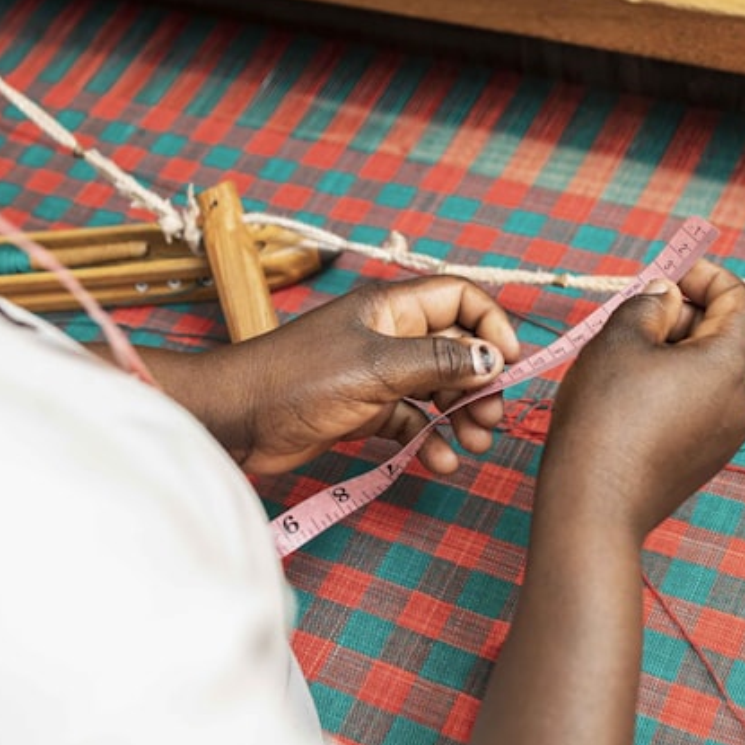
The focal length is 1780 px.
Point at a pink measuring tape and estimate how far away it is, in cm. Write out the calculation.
Pixel: (516, 374)
Edge pixels: (279, 546), (717, 230)
Span in pixels = sqrt((717 - 279)^2 + (546 - 230)^2) = 540 px
Actual span: about 23.5 cm
Depth = focal length * actual span / span in pixels = 1780 * 23.5 / 540 = 77.5 cm
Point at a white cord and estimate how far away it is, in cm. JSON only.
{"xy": [26, 105], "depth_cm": 90.9}
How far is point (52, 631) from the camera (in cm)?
42.1
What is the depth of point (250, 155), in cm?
97.5
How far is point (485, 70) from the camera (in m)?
0.982
